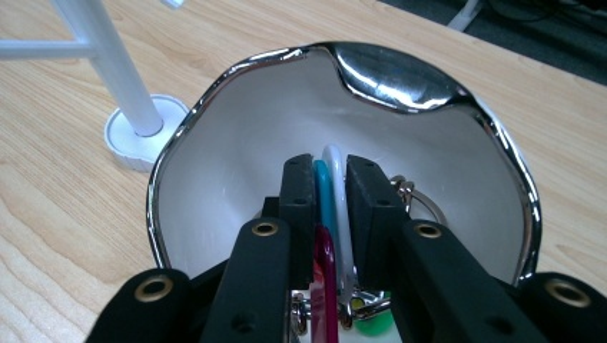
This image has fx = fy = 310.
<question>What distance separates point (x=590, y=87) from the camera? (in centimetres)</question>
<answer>26.2 cm.</answer>
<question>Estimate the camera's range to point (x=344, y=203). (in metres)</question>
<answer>0.095 m.</answer>
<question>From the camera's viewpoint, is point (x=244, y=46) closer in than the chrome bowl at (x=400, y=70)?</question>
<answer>No.</answer>
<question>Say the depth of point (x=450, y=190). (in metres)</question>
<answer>0.139 m.</answer>
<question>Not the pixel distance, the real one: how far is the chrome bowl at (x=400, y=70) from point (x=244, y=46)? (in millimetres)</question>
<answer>219 mm.</answer>
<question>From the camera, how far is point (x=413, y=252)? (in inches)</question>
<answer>2.6 in.</answer>
